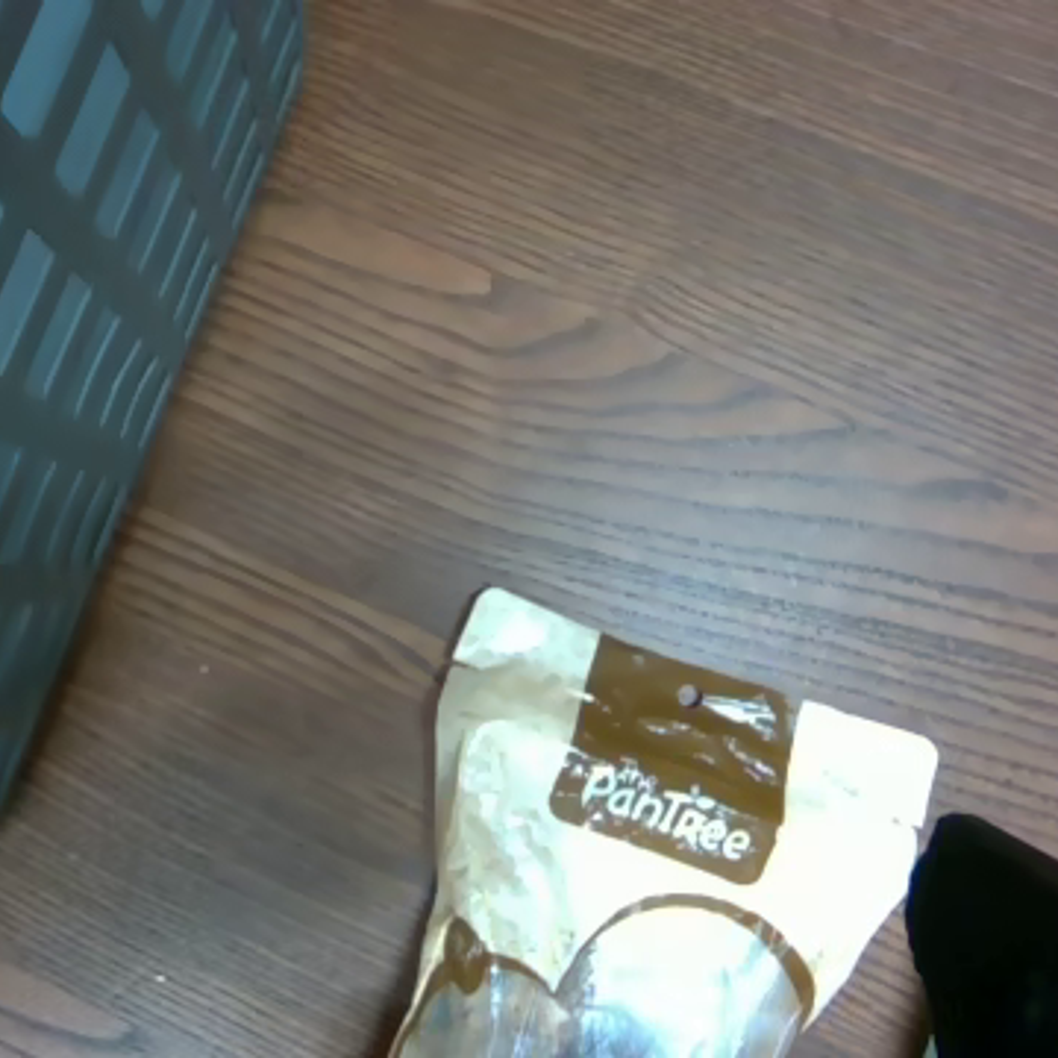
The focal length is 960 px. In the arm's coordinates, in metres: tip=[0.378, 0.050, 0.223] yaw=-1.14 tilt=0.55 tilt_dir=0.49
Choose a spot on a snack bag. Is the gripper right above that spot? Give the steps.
Snack bag: at (689, 809)
Going straight down, the gripper lands at: (421, 697)
Gap right in the image ~ 0.084 m
Gap up in the image ~ -0.033 m
Image right, in the arm's axes = (cos(yaw), sin(yaw)) = (cos(-1.14), sin(-1.14)) = (0.418, -0.909)
Image up, in the arm's axes = (-sin(yaw), cos(yaw)) = (0.909, 0.418)
Move = gap right * image right + gap up * image up = 0.084 * (0.418, -0.909) + (-0.033) * (0.909, 0.418) = (0.005, -0.090) m
Target = tip + move = (0.378, 0.050) + (0.005, -0.090) = (0.383, -0.040) m
Distance to move = sqrt(0.005**2 + (-0.090)**2) = 0.090 m
Lined up (within 0.02 m)? 0.090 >= 0.02, so no
